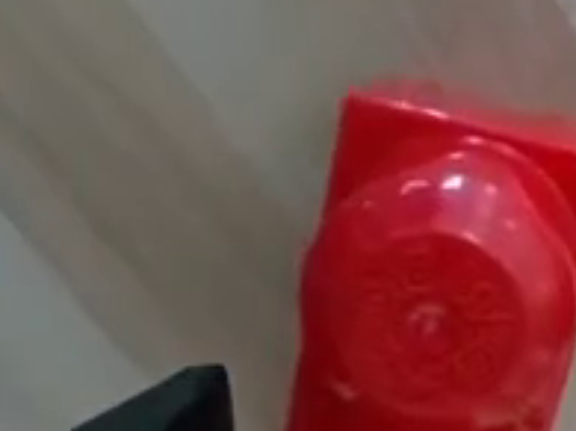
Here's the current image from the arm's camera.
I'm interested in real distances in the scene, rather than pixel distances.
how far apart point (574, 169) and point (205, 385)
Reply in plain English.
In the real scene, point (574, 169) and point (205, 385) are separated by 4.5 centimeters, point to point.
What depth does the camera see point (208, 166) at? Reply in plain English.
From the viewpoint of this photo, point (208, 166) is 13.2 centimeters away.
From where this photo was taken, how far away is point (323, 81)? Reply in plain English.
Point (323, 81) lies at roughly 12.4 centimeters from the camera.
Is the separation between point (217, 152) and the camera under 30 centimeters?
yes
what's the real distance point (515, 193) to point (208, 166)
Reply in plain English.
The actual distance between point (515, 193) and point (208, 166) is close to 5.1 centimeters.
